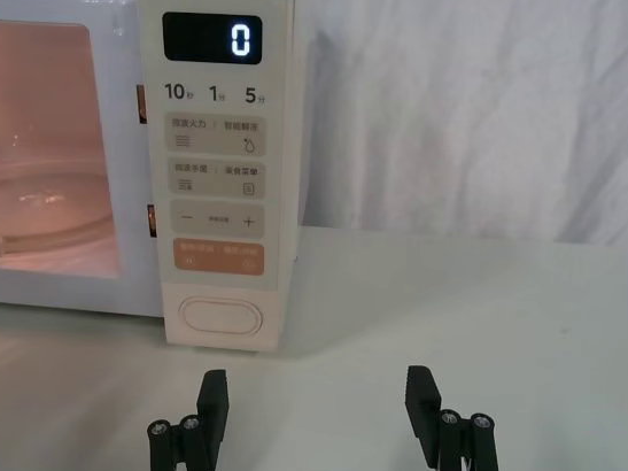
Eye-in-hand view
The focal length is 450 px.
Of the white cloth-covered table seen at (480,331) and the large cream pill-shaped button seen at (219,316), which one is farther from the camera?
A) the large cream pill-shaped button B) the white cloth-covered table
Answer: B
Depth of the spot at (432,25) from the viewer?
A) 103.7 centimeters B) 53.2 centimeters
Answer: B
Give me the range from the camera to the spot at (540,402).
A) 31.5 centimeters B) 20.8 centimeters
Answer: A
